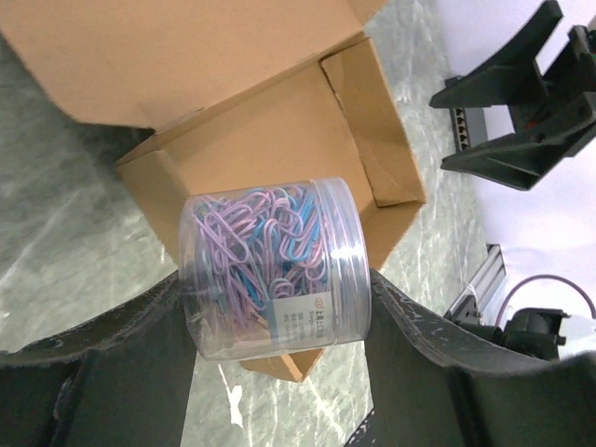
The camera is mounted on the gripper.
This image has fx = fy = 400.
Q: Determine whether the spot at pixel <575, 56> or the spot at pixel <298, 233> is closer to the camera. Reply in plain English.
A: Pretty sure it's the spot at pixel <298, 233>.
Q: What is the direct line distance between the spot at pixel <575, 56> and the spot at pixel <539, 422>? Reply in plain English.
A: Estimated: 36.0 centimetres.
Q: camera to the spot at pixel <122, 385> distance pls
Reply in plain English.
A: 8.1 centimetres or so.
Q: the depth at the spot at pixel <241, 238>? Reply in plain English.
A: Depth: 12.0 centimetres.
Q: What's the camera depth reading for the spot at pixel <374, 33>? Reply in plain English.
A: About 51.3 centimetres from the camera.
